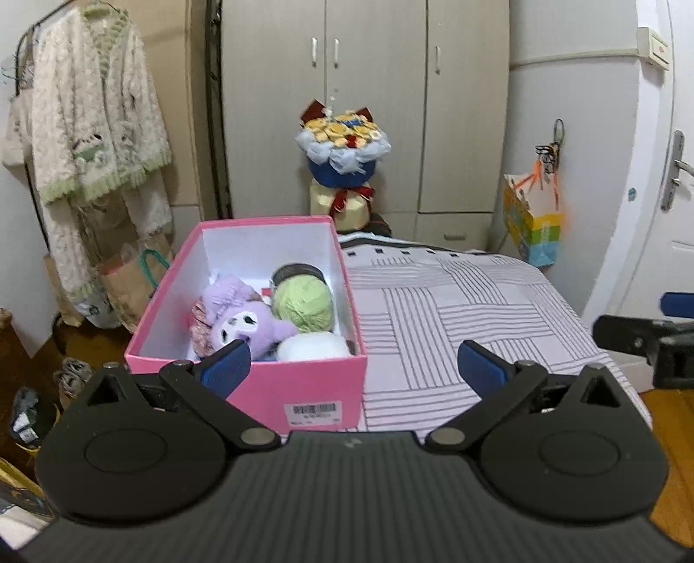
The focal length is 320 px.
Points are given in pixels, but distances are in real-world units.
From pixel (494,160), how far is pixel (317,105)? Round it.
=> 29 inches
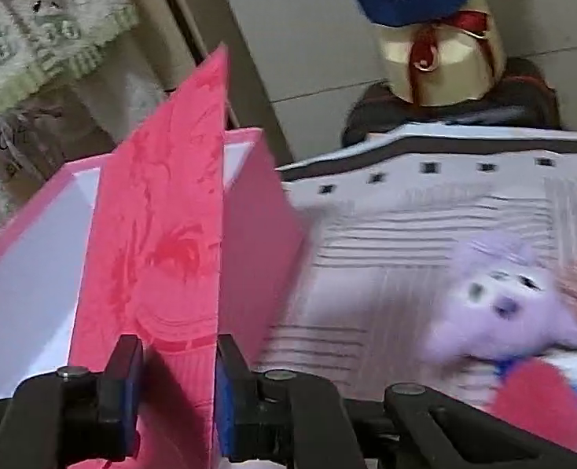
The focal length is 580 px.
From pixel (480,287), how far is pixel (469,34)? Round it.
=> 23 inches
